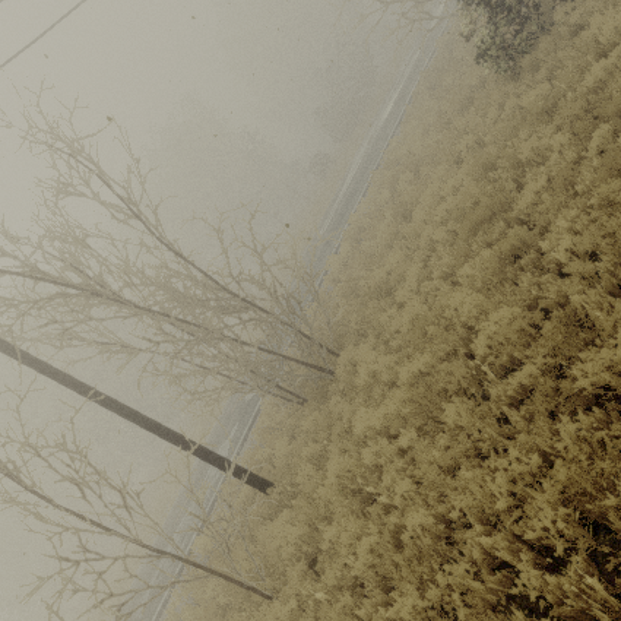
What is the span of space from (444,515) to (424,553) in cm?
79

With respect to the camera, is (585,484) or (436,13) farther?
(436,13)

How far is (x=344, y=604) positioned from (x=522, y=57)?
1246 centimetres

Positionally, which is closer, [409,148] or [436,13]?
[409,148]

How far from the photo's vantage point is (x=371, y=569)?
19.7ft

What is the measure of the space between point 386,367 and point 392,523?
3.32 metres

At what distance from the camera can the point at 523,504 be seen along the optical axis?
4633mm

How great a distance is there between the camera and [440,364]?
715cm

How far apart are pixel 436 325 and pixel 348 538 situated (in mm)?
3399

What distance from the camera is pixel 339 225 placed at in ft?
71.7

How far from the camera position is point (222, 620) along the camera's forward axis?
9238 millimetres

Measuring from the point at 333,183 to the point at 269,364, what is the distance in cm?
2550

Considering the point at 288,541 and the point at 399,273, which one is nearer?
the point at 288,541

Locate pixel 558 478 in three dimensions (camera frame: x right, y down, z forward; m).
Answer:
(2.03, 1.40, 3.99)

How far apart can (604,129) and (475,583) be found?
248 inches

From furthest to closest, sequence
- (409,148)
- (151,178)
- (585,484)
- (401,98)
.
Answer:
1. (151,178)
2. (401,98)
3. (409,148)
4. (585,484)

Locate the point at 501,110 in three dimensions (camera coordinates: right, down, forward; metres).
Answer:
(4.36, -4.58, 11.67)

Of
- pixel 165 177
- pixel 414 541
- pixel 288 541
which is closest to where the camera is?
pixel 414 541

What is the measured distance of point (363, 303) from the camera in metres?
12.5

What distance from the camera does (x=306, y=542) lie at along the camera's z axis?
7838mm

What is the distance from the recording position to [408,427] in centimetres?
721
